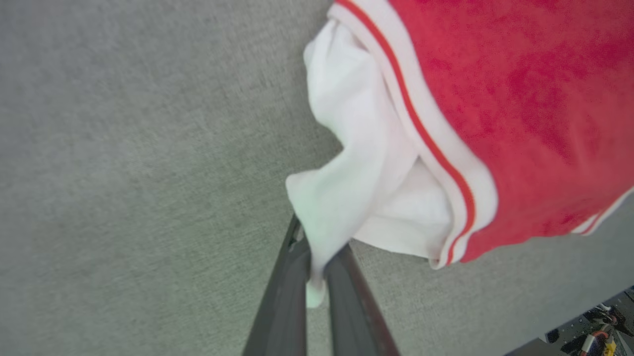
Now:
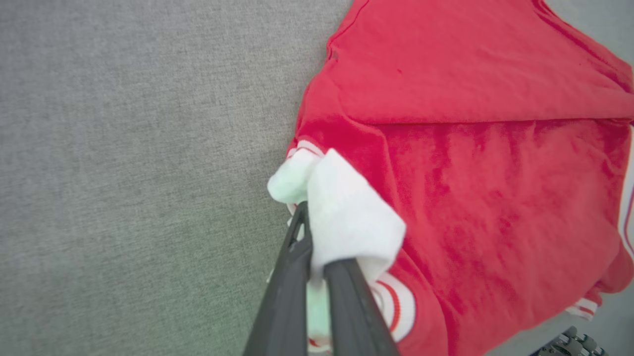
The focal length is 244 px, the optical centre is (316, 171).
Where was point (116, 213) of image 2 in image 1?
[193, 229]
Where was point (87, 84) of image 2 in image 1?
[115, 85]
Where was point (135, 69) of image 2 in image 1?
[161, 54]
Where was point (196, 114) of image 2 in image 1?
[247, 104]
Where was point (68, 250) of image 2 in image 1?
[158, 269]
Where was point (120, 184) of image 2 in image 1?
[187, 199]
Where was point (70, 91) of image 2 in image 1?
[99, 97]
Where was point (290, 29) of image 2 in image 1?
out of view
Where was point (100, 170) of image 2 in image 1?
[162, 187]
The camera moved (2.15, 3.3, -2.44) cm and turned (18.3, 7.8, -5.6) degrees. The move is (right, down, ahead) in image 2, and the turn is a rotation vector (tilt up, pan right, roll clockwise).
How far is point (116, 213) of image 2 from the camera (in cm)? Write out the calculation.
Same point in image 1: (193, 229)
Lens distortion: small
With the camera's turn undone = (193, 229) rotated by (-18.3, -7.8, 5.6) degrees = (115, 314)
Shift in y = 314 − 213 = 101 px
Pixels from centre = 314 − 171 = 143 px
Depth = (focal length × move down − pixels from centre × move ahead) ÷ shift = (244 × 3.3 − 143 × (-2.44)) ÷ 101 = (805.2 − (-348.92)) ÷ 101 = 1154.12 ÷ 101 = 11.4 cm
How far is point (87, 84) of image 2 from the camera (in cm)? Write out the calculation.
Same point in image 1: (115, 85)
Lens distortion: too large to triangulate
Depth ≈ 12.8 cm
